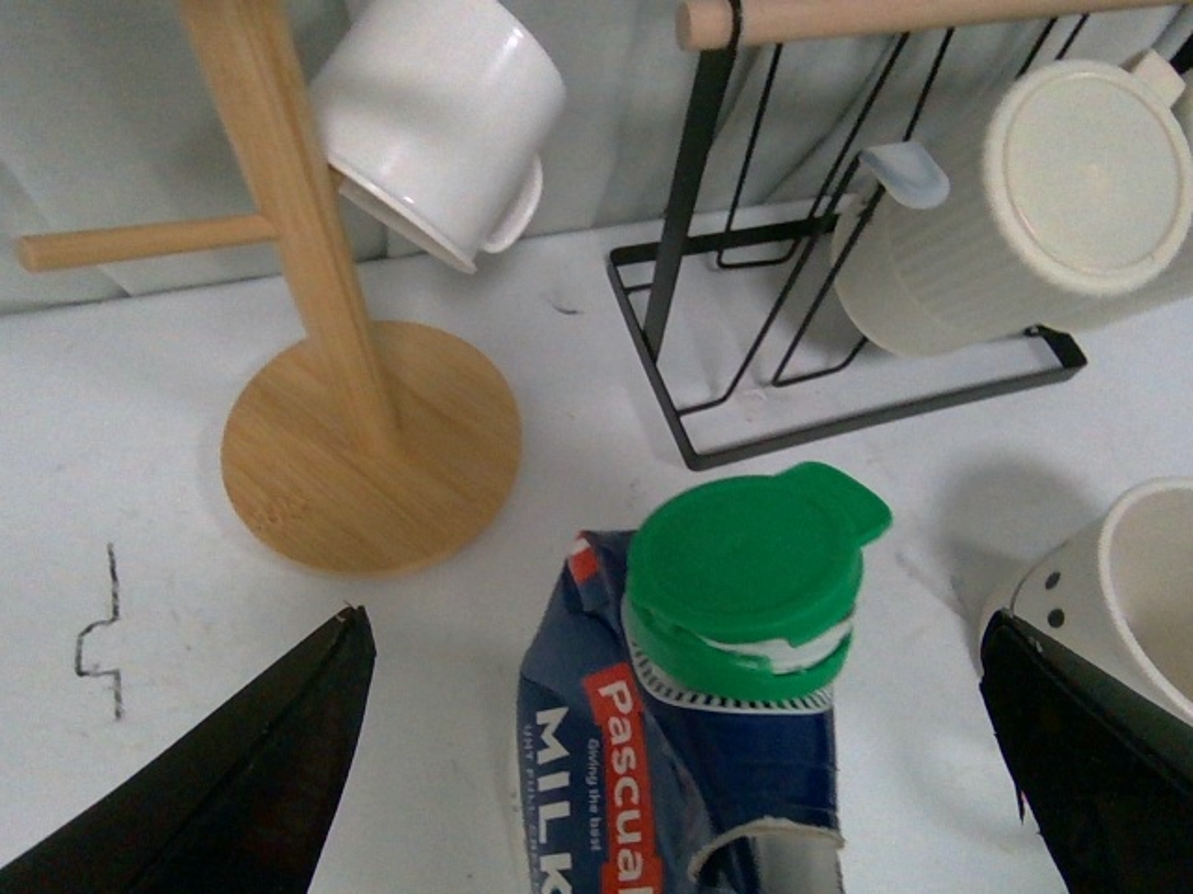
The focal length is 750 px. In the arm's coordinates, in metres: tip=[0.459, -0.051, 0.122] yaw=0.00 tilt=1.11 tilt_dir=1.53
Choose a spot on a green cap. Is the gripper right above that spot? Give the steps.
Green cap: at (746, 568)
Going straight down, the gripper lands at: (661, 614)
Offset right in the picture: about 0.009 m
Offset up in the picture: about 0.002 m
Picture right, in the arm's axes = (cos(yaw), sin(yaw)) = (cos(0.00), sin(0.00)) = (1.000, 0.000)
Picture up, in the arm's axes = (-sin(yaw), cos(yaw)) = (0.000, 1.000)
Move = offset right * picture right + offset up * picture up = 0.009 * (1.000, 0.000) + 0.002 * (0.000, 1.000) = (0.009, 0.002) m
Goal = tip + move = (0.459, -0.051) + (0.009, 0.002) = (0.468, -0.049) m
Distance to move = sqrt(0.009^2 + 0.002^2) = 0.009 m
Lined up (within 0.02 m)? 0.009 < 0.02, so yes
